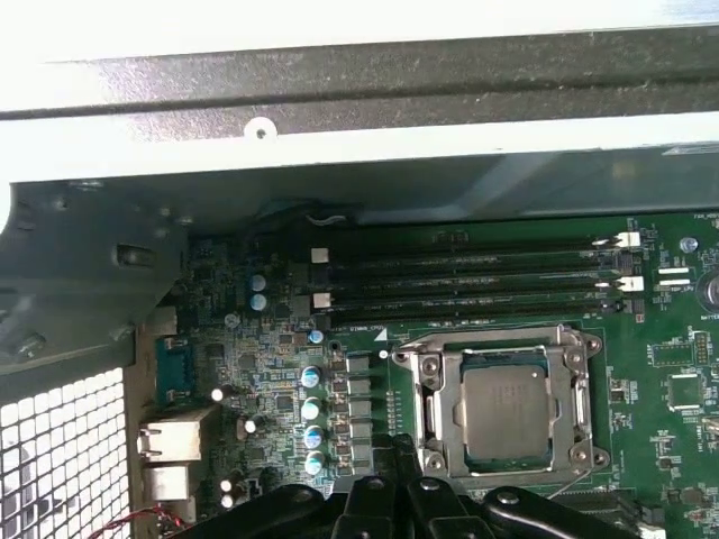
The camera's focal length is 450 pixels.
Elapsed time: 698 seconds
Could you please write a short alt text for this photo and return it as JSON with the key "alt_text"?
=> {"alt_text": "View from above into an open computer case, with a green circuit board and a black gripper at the bottom edge"}
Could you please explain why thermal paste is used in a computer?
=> Thermal paste fills the tiny gaps between a processor and its cooler so that heat transfers more effectively.
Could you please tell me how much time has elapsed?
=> 698 seconds.
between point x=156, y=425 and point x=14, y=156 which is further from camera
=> Point x=156, y=425.
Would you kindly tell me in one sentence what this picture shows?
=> It shows the inside of an open metal computer case holding a motherboard with a processor and memory slots, with a black gripper reaching in from the bottom edge.
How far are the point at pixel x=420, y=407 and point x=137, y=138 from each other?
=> 17.5 centimeters.
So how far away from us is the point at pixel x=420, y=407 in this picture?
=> 21.0 centimeters.
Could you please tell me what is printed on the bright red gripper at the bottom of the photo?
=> The gripper at the bottom is actually black rather than bright red, and I can't see any printing on it.
